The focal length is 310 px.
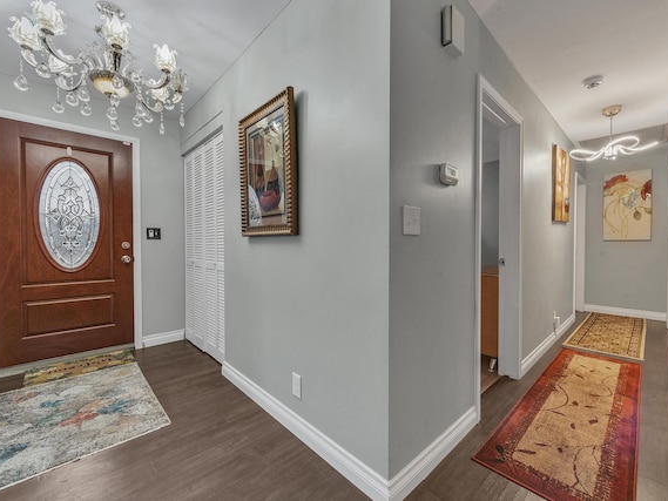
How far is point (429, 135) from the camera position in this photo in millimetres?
1490

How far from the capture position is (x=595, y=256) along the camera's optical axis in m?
4.68

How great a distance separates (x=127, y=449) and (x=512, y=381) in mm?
2627

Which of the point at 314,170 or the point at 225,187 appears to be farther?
the point at 225,187

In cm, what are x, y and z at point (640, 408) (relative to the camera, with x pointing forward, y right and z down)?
(201, 205, 106)

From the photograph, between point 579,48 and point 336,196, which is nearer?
point 336,196

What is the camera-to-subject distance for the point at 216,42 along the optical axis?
224 centimetres

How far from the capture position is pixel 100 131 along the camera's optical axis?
3129 mm

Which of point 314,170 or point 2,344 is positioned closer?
point 314,170

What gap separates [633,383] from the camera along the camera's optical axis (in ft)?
7.74

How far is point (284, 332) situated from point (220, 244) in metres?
1.32

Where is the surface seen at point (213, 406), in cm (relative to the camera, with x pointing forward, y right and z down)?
(218, -82, 107)

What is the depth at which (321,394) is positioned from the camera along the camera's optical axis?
1.66 m

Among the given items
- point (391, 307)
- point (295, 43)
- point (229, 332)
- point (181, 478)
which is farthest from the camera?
point (229, 332)

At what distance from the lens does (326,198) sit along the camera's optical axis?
5.26 ft

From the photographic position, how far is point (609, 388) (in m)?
2.28

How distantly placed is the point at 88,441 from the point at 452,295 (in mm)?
2199

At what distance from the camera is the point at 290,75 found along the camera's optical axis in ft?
6.10

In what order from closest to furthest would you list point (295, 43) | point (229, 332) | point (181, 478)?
1. point (181, 478)
2. point (295, 43)
3. point (229, 332)

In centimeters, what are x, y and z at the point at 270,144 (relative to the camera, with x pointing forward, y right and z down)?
(197, -39, -66)

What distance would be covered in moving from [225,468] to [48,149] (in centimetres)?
314

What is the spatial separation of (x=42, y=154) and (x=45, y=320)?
1490mm

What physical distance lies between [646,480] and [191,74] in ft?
12.8
